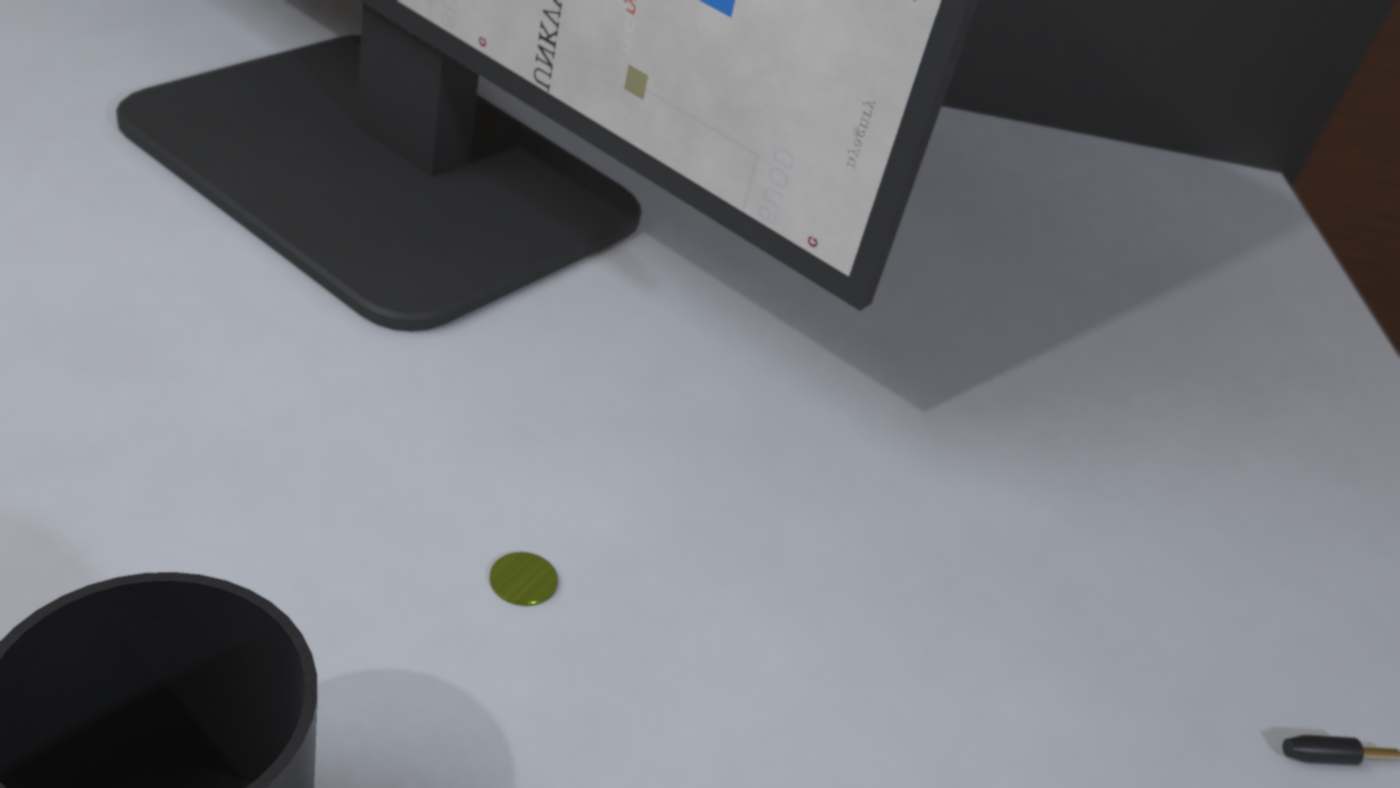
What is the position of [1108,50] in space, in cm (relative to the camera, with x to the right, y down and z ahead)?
(25.2, -21.2, 82.5)

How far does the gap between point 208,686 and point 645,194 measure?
0.391 meters

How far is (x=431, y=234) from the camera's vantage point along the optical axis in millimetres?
612

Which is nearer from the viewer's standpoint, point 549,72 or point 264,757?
point 264,757

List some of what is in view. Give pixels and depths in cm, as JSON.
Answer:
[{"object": "plug", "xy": [1333, 750], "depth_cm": 48.3}, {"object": "coin", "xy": [523, 579], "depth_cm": 47.6}]

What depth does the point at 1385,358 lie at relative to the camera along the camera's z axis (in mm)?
722

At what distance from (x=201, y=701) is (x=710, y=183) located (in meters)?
0.268

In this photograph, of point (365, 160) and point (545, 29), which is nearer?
point (545, 29)

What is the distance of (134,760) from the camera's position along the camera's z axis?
38.2 cm

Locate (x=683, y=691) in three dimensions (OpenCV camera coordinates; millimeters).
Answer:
(-6, 101, 455)

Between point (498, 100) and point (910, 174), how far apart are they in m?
0.341

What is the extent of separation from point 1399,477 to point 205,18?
2.187 ft

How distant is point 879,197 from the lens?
476 mm

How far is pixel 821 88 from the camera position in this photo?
47.3cm

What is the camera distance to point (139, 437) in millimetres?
493

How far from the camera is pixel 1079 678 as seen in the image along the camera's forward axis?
0.497 meters

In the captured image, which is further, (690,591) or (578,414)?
(578,414)

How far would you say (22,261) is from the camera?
0.555m
